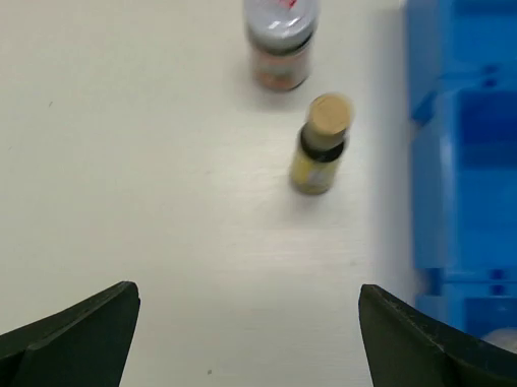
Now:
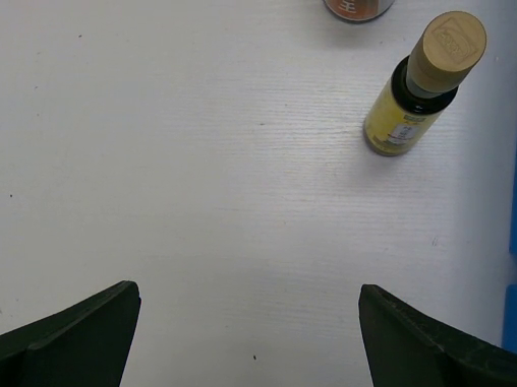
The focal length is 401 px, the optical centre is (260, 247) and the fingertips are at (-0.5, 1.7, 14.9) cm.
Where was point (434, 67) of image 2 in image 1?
[320, 130]
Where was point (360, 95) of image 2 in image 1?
[286, 147]
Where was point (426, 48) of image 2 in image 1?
[314, 117]
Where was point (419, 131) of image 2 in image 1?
[328, 174]
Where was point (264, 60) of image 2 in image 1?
[207, 121]
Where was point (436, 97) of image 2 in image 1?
[330, 149]
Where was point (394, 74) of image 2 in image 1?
[301, 134]
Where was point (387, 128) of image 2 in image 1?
[303, 173]
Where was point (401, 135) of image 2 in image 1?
[313, 178]
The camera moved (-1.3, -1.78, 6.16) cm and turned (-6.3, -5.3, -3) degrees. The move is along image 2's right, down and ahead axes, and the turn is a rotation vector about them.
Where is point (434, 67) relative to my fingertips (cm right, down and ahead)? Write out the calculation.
Same point in image 1: (320, 130)
Lens distortion: small
With the camera's turn undone = (320, 130) rotated by (6.3, 5.3, 3) degrees = (369, 82)
Disparity in x = 369 - 434 = -65 px
Pixels from centre = 369 - 260 = 109 px
Depth = (focal length · move right - pixels from centre · move ahead) / disparity = (401 · (-1.3) - 109 · 6.16) / (-65) = (-521.3 - 671.44) / (-65) = -1192.74 / (-65) = 18.3 cm
Right of the camera = (x - centre x) · depth / focal length = (434 - 260) · 18.3 / 401 = 7.9 cm
Down from the camera = (y - centre y) · depth / focal length = (67 - 247) · 18.3 / 401 = -8.2 cm
Offset = (right, down, depth) - fingertips = (7.9, -8.2, 18.3) - (-0.5, 1.7, 14.9) = (8.4, -9.9, 3.4) cm
Would closing now pinch that exact spot? no
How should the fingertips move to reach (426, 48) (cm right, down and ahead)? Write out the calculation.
Same point in image 1: (314, 117)
Lens distortion: small
With the camera's turn undone = (314, 117) rotated by (6.3, 5.3, 3) degrees = (364, 68)
Disparity in x = 364 - 426 = -62 px
Pixels from centre = 364 - 260 = 104 px
Depth = (focal length · move right - pixels from centre · move ahead) / disparity = (401 · (-1.3) - 104 · 6.16) / (-62) = (-521.3 - 640.64) / (-62) = -1161.94 / (-62) = 18.7 cm
Right of the camera = (x - centre x) · depth / focal length = (426 - 260) · 18.7 / 401 = 7.7 cm
Down from the camera = (y - centre y) · depth / focal length = (48 - 247) · 18.7 / 401 = -9.3 cm
Offset = (right, down, depth) - fingertips = (7.7, -9.3, 18.7) - (-0.5, 1.7, 14.9) = (8.2, -11.0, 3.8) cm
Would closing now pinch that exact spot? no
